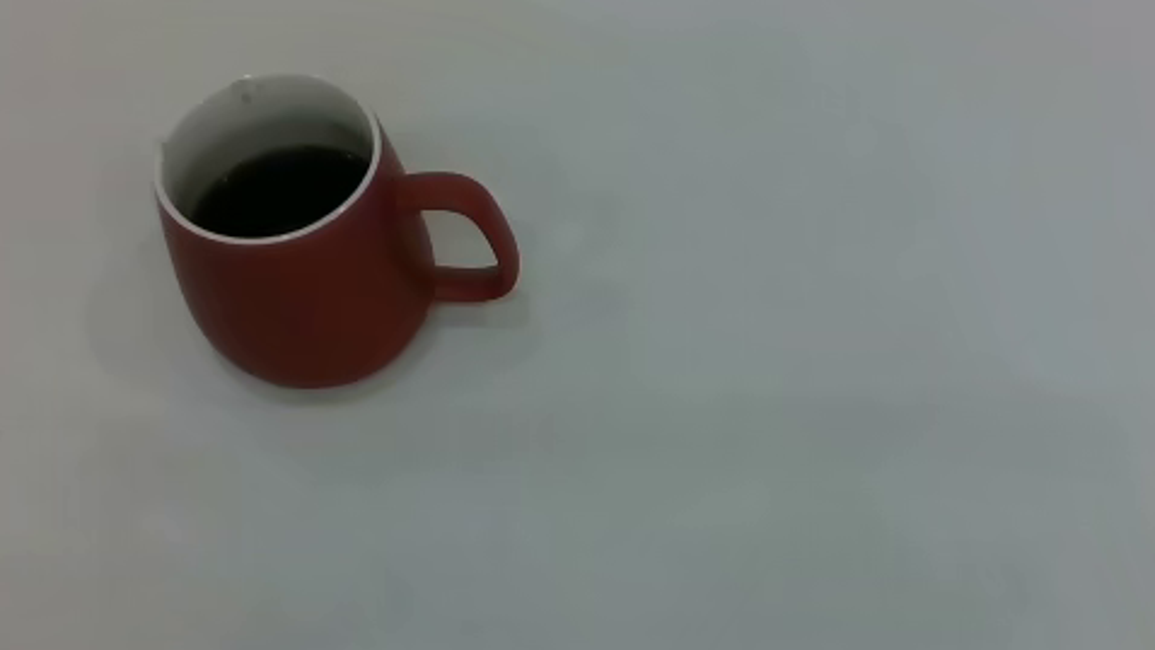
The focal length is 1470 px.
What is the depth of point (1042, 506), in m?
0.541
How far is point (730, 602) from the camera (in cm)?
52.3
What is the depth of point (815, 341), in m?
0.579
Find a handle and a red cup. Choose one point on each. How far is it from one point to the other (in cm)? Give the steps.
Handle: pixel (426, 189), depth ≈ 53.3 cm
Red cup: pixel (320, 303), depth ≈ 52.3 cm
Offset across the image ≈ 5.6 cm
Depth offset = 53.3 - 52.3 = 1.0 cm
Straight-line distance = √(offset across the image² + depth offset²) = √(5.6² + 1.0²) = 5.7 cm
